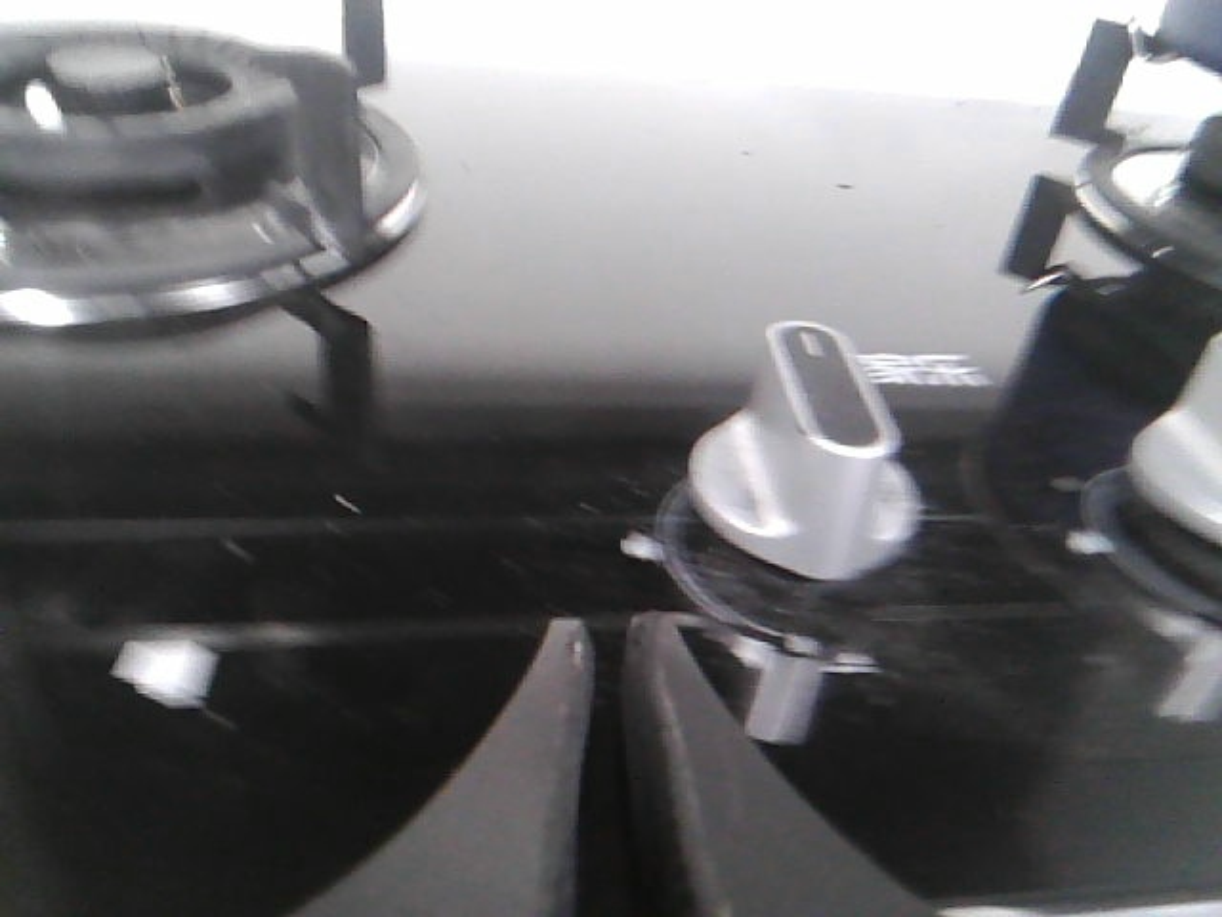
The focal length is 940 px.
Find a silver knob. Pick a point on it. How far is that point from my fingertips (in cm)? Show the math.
Where the fingertips would meet: at (608, 687), depth ≈ 11.6 cm
Silver knob: at (799, 486), depth ≈ 16.8 cm
Ahead = object depth − fingertip depth = 16.8 − 11.6 = 5.2 cm
Right of the fingertips ≈ 3.4 cm
Down from the fingertips ≈ -2.1 cm
Straight-line distance = √(ahead² + right² + down²) = √(5.2² + 3.4² + (-2.1)²) = 6.6 cm
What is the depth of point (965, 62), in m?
0.581
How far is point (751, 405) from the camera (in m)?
0.191
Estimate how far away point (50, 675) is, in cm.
15.6
